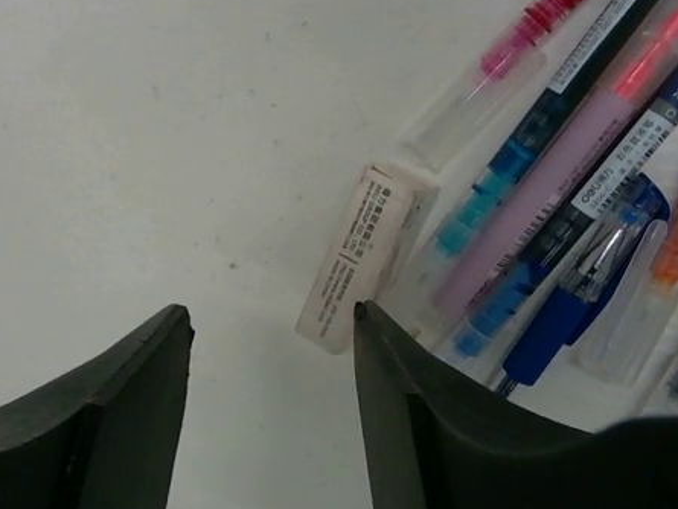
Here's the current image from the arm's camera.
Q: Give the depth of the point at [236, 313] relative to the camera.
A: I'd say 22.1 cm.
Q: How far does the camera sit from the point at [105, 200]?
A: The camera is 24.0 cm from the point at [105, 200].
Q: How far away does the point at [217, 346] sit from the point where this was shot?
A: It's roughly 22.7 cm from the lens.
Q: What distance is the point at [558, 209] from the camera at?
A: It's 16.9 cm away.
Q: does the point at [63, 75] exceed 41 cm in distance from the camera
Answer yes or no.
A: No
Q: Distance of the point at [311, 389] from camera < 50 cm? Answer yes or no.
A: Yes
